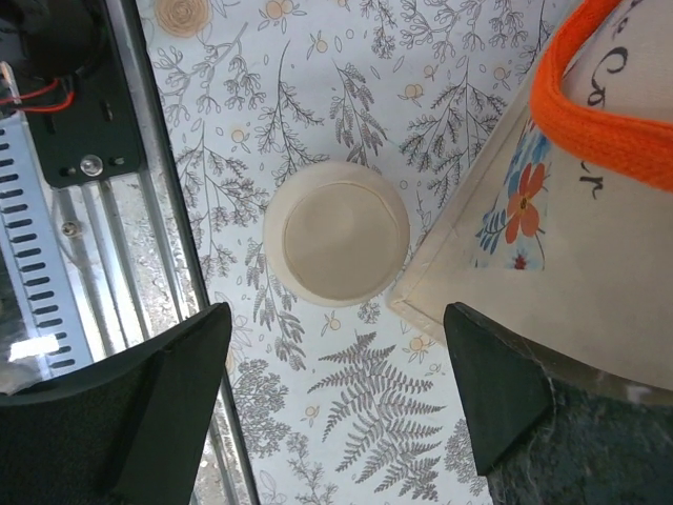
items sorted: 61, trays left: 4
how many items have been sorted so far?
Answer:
61 items
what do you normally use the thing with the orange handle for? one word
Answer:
carrying
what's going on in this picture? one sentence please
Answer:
a gripper is held over a round cream object on a plant-patterned surface, with a cream fabric bag on the right and some metal hardware on the left.
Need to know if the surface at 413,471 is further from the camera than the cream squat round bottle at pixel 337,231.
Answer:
Yes
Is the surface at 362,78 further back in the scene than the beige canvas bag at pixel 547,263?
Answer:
Yes
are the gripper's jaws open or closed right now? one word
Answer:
open
